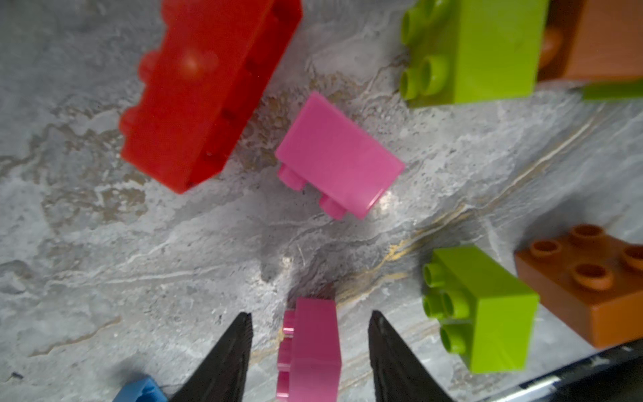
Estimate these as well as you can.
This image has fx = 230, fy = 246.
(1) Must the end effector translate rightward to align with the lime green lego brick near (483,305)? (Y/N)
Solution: Y
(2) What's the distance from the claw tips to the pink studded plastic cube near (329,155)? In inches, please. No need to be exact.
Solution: 3 inches
